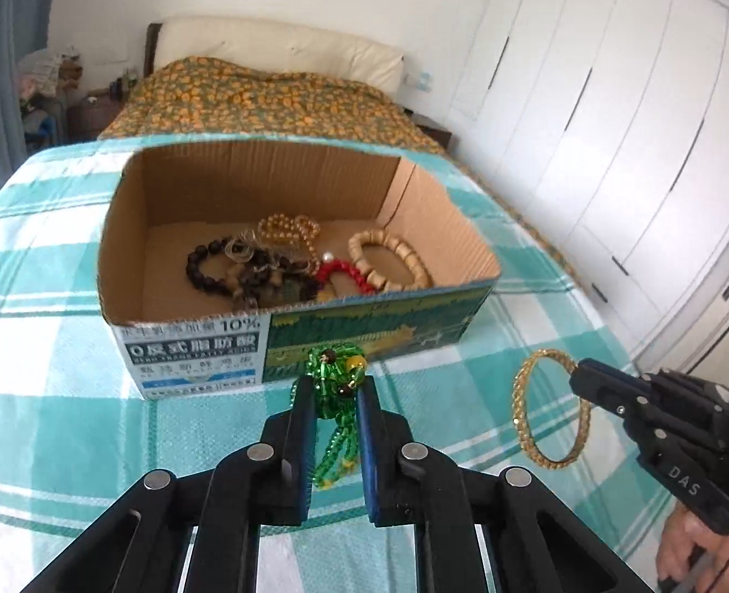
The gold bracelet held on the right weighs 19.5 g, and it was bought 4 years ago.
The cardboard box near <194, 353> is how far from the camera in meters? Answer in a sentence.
The z-distance from the camera to the cardboard box near <194, 353> is 0.171 m.
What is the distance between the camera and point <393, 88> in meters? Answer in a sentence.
The depth at point <393, 88> is 2.147 m.
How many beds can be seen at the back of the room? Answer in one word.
One
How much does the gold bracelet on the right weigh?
The gold bracelet on the right weighs 19.5 g.
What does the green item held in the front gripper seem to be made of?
Small shiny beads
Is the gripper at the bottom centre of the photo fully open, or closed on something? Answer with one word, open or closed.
Closed
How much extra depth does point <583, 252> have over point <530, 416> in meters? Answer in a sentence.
The additional distance from the camera to point <583, 252>, beyond point <530, 416>, is 1.458 m.
